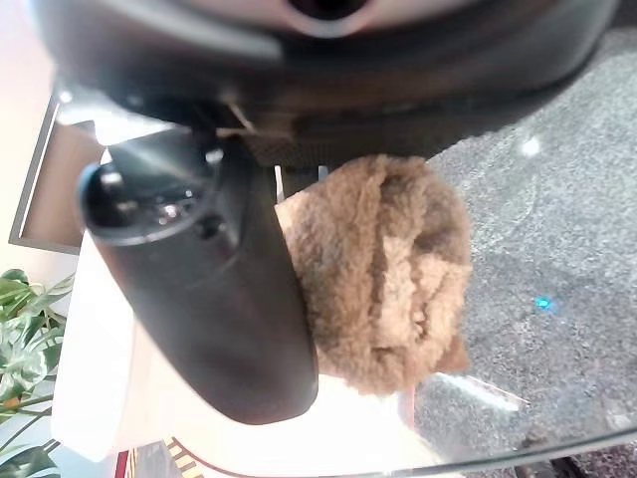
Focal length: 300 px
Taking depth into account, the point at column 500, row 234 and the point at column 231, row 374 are 0.470 metres apart.
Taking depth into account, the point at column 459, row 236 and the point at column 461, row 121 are 0.034 metres apart.
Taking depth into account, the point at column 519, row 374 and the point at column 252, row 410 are 0.420 metres apart.
